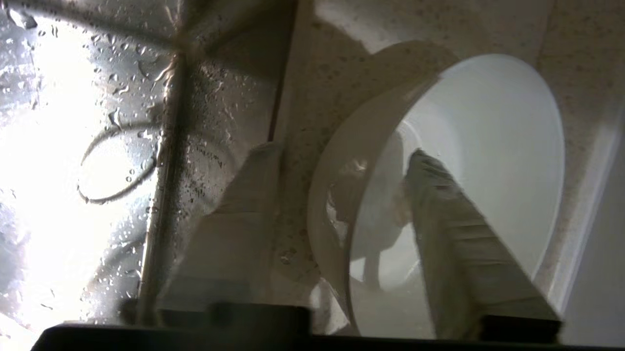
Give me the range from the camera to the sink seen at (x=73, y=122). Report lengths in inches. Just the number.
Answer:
10.6
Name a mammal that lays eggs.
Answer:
The platypus
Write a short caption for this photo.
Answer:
A gripper reaches around a pale round dish on a speckled counter beside a wet metal surface.
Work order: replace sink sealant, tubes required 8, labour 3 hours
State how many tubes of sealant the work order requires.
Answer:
The work order requires 8 tubes of sealant.
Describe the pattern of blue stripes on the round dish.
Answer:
No blue stripes; it's plain.
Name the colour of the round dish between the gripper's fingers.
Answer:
White
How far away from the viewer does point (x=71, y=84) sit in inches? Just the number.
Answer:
10.4
